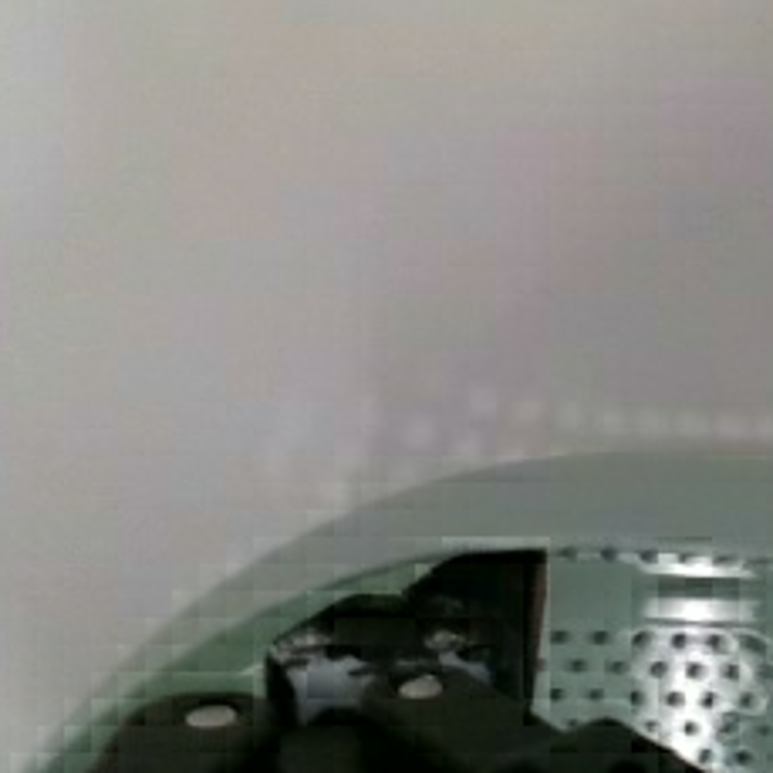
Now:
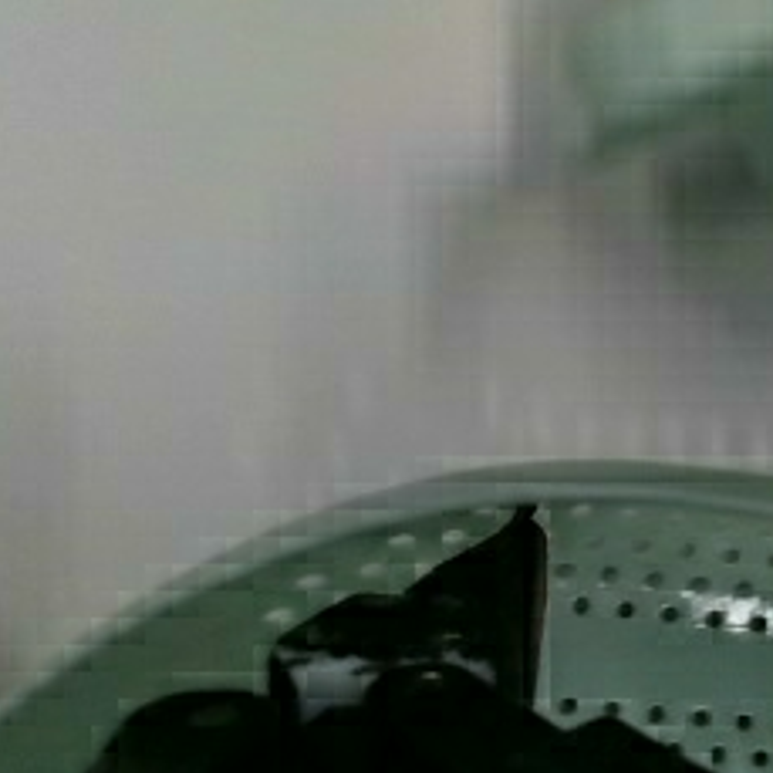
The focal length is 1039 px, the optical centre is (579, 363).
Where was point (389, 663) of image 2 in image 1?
on the gripper
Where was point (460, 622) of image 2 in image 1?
on the gripper
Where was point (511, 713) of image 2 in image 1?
on the gripper
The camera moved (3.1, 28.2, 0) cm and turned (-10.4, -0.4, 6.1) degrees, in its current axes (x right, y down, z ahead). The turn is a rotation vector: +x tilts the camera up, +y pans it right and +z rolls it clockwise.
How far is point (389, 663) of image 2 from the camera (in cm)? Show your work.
Match in image 1: it moves with the camera, so can't triangulate
Depth by eye ≈ 11.2 cm
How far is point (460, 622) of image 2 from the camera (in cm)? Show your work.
Match in image 1: it moves with the camera, so can't triangulate
Depth by eye ≈ 12.3 cm
